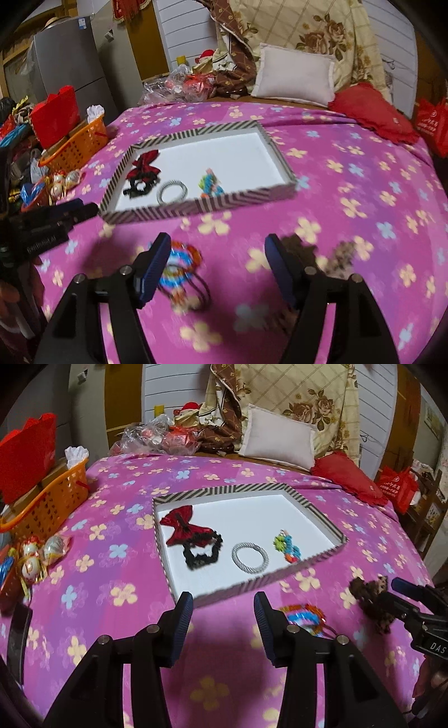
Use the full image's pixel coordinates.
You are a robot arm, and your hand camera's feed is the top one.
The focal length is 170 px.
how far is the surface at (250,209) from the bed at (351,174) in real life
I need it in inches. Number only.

8.8

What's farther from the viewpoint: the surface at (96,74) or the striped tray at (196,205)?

surface at (96,74)

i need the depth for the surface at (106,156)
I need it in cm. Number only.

48.8

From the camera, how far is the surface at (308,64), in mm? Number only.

582

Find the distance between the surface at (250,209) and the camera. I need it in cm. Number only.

25.1

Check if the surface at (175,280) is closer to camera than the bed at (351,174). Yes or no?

yes

